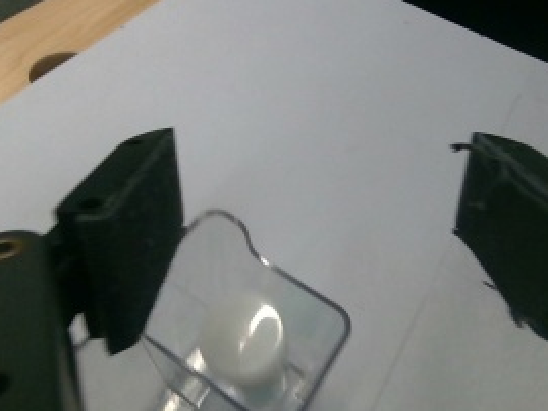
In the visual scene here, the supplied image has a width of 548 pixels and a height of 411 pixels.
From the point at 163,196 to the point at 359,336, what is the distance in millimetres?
164

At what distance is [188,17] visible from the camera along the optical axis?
376mm

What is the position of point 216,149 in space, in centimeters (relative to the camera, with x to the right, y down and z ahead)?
(-3.8, -3.7, 29.6)

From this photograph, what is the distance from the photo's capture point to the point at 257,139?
304mm

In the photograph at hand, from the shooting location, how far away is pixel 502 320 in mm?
242

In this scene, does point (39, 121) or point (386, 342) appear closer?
point (386, 342)

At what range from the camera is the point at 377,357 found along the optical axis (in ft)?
0.741

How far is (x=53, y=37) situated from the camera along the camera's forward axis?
0.376m

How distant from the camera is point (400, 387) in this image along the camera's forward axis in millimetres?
218

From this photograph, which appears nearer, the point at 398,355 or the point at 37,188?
the point at 398,355

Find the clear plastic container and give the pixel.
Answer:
(241, 353)

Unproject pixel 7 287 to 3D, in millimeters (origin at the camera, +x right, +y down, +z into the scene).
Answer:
(-40, 12, 68)

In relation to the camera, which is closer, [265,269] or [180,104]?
[265,269]

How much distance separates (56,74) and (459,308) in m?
0.313

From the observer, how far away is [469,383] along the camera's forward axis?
222 millimetres

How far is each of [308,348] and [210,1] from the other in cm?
31.2

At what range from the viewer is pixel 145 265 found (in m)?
0.092

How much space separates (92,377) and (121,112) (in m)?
0.175
